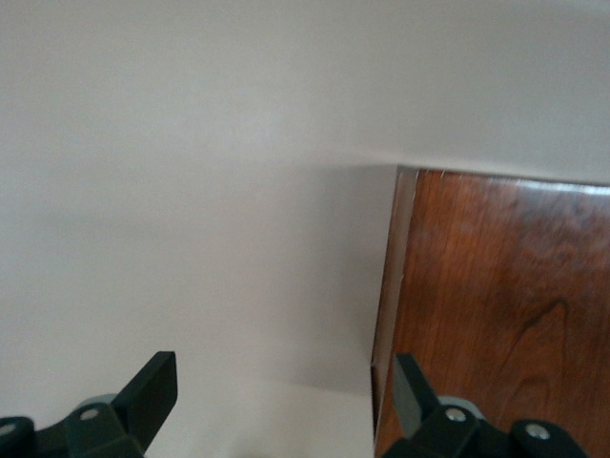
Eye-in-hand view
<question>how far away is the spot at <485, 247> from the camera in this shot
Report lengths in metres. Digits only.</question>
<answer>0.366</answer>
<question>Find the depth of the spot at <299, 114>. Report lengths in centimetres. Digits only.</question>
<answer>57.4</answer>
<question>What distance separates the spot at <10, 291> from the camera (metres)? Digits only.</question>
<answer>0.712</answer>
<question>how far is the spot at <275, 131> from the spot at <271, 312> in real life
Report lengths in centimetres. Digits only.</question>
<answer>30.5</answer>
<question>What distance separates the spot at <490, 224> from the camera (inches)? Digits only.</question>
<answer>14.2</answer>
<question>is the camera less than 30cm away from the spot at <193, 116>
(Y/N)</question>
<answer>N</answer>
